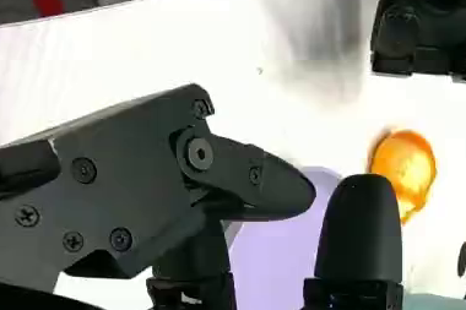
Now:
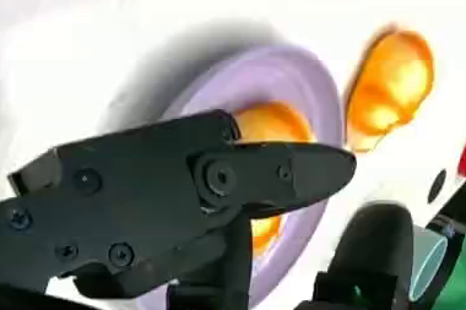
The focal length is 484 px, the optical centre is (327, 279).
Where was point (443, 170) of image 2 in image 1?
[465, 243]
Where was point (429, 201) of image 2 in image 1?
[460, 275]
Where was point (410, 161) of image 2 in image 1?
[432, 241]
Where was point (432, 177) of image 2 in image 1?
[456, 252]
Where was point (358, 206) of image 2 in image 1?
hidden
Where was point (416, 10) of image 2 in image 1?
[404, 112]
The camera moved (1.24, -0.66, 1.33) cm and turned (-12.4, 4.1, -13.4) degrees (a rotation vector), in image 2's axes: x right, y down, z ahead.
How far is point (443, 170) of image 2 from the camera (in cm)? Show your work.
Match in image 1: (465, 243)
Lens distortion: small
Without the rotation = (465, 243) rotated by (12.4, -4.1, 13.4) degrees = (449, 167)
Disparity in x = 449 - 443 = 6 px, too small to triangulate
Depth by eye ≈ 74.4 cm
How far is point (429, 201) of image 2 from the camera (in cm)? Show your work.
Match in image 1: (460, 275)
Lens distortion: small
Without the rotation = (460, 275) rotated by (12.4, -4.1, 13.4) degrees = (435, 198)
Disparity in x = 435 - 429 = 6 px, too small to triangulate
Depth by eye ≈ 75.4 cm
